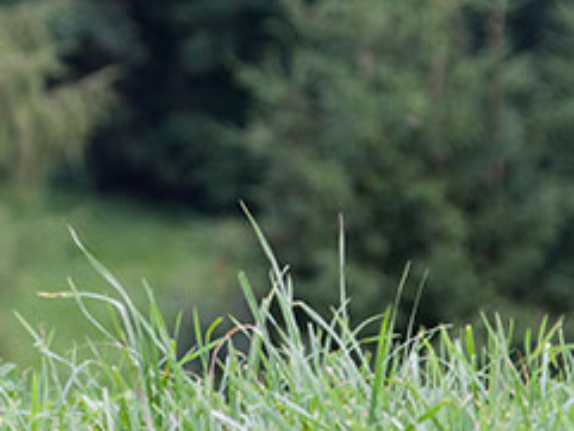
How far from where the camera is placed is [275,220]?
9682 millimetres

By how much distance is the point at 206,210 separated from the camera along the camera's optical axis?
29.4 m

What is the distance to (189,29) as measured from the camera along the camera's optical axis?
96.8ft

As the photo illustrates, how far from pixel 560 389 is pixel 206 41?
26.1m

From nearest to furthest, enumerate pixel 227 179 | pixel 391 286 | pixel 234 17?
pixel 391 286 → pixel 227 179 → pixel 234 17

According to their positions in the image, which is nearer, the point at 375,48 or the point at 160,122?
the point at 375,48

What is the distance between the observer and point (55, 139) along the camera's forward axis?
16.7 m

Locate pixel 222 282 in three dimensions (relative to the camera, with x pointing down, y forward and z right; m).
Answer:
(0.41, 10.19, -0.40)

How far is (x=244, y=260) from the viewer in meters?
9.57

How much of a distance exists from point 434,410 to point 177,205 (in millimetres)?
27719

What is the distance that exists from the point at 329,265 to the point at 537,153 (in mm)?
1868

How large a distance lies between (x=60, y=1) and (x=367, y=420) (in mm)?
15455

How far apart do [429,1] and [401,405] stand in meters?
8.34

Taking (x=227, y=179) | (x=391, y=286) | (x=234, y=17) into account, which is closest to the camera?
(x=391, y=286)

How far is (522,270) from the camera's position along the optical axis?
9.60 m

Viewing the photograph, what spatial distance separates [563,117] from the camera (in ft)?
33.0

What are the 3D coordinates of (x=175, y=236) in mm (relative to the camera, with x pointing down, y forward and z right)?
(357, 27302, -1856)

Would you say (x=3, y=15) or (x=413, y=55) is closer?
(x=413, y=55)

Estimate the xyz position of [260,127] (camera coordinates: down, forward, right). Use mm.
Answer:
(-560, 10467, -167)

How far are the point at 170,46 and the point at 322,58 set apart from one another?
783 inches

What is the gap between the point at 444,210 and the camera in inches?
371

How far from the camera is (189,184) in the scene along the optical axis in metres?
29.4

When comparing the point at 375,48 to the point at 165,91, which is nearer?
the point at 375,48
